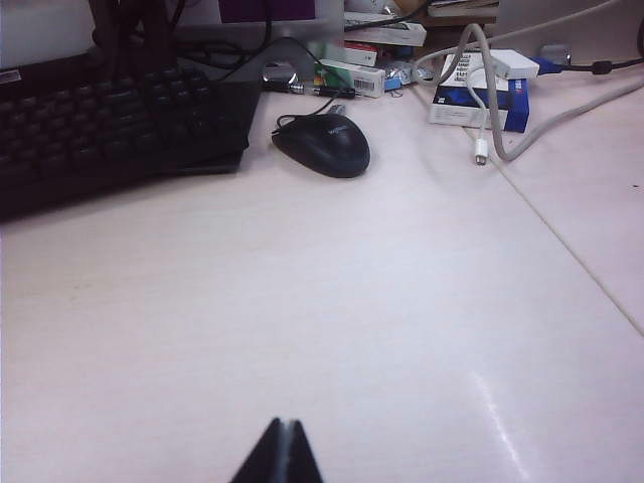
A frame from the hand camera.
Tell me how far it is between the surface at <299, 177> and the black mouse near <325, 143>. ~0.038 m
Compared to the bare bench near <333, 302>, how much farther from the lens is the black mouse near <325, 143>? ~0.108 m
Now find how far the bare bench near <333, 302> is from the dark keyboard near <101, 121>. ~0.271 m
I want the one farther from the camera, the dark keyboard near <101, 121> or the surface at <338, 72>. The surface at <338, 72>
Work out how far the surface at <215, 262> is from the surface at <458, 145>. ~0.263 m
Which of the surface at <215, 262> or the surface at <458, 145> is the shorter distance from the camera? The surface at <215, 262>
Is it more than 1 m from the camera to the surface at <520, 43>? No
How far apart are the surface at <342, 165> and the surface at <320, 372> in real space, point to point? ~0.202 m
